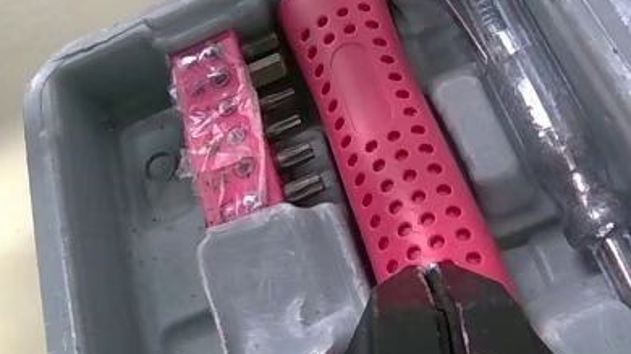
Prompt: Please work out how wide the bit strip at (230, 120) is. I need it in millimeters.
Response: The width of the bit strip at (230, 120) is 17 mm.

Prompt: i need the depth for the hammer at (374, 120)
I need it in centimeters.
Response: From the viewpoint of this photo, the hammer at (374, 120) is 12.1 cm away.

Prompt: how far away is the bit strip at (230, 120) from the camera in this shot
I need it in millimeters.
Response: Looking through the camera, the bit strip at (230, 120) is about 129 mm away.

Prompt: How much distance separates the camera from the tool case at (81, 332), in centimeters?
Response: The estimated depth of the tool case at (81, 332) from the camera is 11.6 cm.

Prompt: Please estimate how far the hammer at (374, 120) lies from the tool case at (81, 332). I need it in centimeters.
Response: Between the hammer at (374, 120) and the tool case at (81, 332), the distance is 6.7 cm.

